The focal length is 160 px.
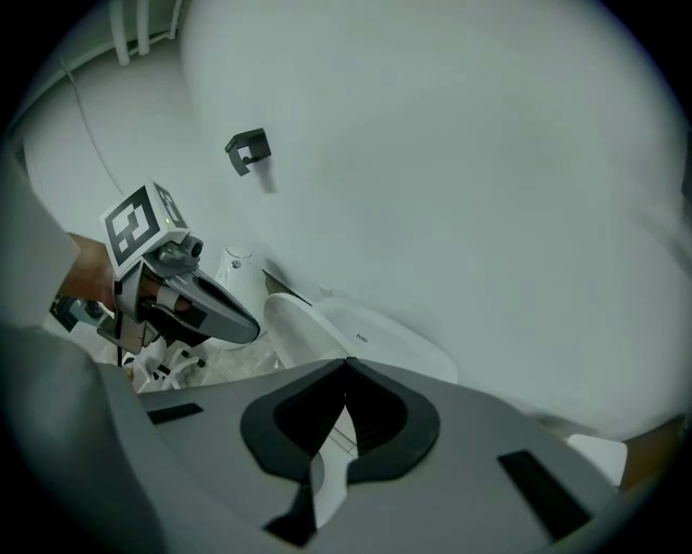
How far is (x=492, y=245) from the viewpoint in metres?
0.227

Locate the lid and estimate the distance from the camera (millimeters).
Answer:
[362, 335], 299 millimeters

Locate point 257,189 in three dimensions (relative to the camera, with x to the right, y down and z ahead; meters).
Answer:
(-0.424, -0.434, 0.668)

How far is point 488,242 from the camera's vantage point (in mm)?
231

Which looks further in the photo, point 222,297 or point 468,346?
point 468,346

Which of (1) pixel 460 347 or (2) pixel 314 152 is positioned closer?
(2) pixel 314 152

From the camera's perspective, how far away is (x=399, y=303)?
1.642 feet

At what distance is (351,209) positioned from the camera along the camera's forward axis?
399mm

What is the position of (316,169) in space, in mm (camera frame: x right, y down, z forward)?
(-81, -298, 385)

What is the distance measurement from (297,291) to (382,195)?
1044 mm

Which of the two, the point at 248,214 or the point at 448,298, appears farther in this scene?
the point at 248,214

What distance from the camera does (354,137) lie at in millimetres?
270

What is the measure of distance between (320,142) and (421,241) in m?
0.334

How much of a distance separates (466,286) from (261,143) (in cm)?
76.4

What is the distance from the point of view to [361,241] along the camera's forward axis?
45.0 centimetres

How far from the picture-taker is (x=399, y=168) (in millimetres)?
261

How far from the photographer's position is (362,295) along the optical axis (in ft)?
2.047

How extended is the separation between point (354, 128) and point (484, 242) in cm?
33.0
